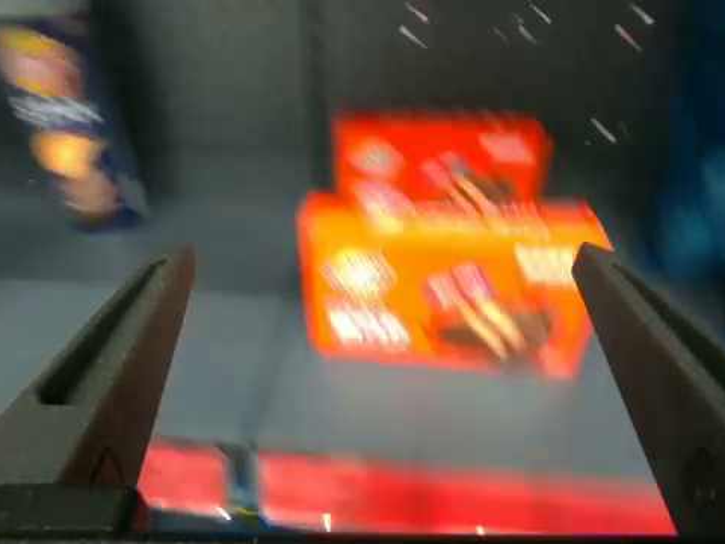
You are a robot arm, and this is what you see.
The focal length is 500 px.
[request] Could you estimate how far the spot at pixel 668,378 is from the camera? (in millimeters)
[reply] 86
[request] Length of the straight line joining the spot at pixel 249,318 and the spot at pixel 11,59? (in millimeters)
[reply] 267
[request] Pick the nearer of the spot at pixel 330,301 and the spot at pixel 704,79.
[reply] spot at pixel 330,301
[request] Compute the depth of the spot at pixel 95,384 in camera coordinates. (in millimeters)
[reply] 78
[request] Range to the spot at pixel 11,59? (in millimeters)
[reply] 365
